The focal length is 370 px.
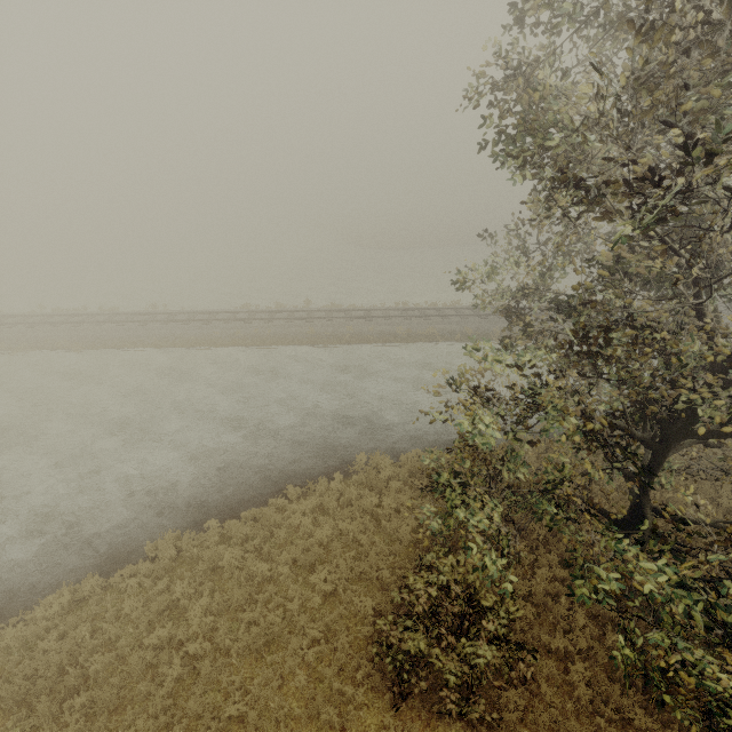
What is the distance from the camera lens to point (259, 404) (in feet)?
59.9

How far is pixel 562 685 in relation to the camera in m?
8.27

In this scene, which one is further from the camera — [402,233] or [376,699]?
[402,233]

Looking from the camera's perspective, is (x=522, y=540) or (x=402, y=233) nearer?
(x=522, y=540)

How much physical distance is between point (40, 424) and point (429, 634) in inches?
749

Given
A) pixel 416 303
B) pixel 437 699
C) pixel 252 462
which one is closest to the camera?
pixel 437 699

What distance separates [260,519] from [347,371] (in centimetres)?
1077

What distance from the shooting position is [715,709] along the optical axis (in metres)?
5.41

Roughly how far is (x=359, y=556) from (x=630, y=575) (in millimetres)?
7053

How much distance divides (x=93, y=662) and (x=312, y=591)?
16.7 feet

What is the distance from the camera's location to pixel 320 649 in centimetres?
868

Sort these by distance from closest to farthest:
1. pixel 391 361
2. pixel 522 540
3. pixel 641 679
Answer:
pixel 641 679
pixel 522 540
pixel 391 361

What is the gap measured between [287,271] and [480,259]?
85.7 feet

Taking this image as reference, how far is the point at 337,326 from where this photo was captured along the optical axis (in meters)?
25.7

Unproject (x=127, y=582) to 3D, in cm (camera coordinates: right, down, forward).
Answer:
(-635, 577, 975)

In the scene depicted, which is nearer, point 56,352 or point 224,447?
point 224,447

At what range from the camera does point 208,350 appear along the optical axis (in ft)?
77.7

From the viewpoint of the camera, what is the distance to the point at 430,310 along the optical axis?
2848 centimetres

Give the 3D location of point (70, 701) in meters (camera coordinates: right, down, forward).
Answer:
(-6.38, 7.25, 7.90)
